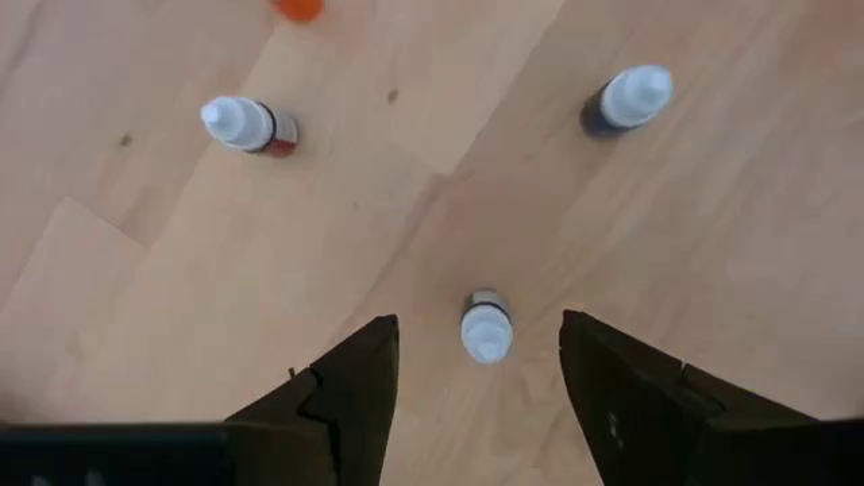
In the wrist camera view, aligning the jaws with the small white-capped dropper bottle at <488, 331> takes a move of 0.7 cm to the right and 2.2 cm down.
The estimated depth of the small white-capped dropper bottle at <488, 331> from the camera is 14.7 cm.
